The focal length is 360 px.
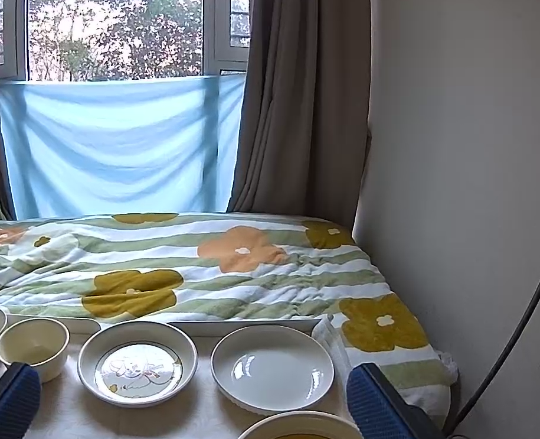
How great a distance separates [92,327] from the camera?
1.636ft

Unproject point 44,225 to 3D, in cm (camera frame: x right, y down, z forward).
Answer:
(-82.9, 0.6, 116.1)

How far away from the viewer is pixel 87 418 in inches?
14.13

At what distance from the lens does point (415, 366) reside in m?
0.753

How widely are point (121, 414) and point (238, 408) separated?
153mm

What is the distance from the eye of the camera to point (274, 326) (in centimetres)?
55.3

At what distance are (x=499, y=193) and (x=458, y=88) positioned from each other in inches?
13.01

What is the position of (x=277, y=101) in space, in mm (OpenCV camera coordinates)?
(42, -468, 1402)

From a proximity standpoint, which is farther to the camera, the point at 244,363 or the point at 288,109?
the point at 288,109

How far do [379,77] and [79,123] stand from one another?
1294 millimetres

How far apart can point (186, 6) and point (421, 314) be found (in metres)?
1.524

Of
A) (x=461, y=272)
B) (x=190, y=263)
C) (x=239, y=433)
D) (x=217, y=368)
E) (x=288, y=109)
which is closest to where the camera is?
(x=239, y=433)

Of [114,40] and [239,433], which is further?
[114,40]

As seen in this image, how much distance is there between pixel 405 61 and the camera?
1.154 m

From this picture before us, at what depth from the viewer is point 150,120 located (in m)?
1.503

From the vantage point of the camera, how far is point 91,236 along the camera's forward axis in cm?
113.8

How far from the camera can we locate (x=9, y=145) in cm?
133.8

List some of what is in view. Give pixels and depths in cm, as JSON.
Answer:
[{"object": "patterned plate", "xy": [137, 363], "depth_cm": 46.7}, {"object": "plain white plate", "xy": [272, 368], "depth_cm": 49.8}]
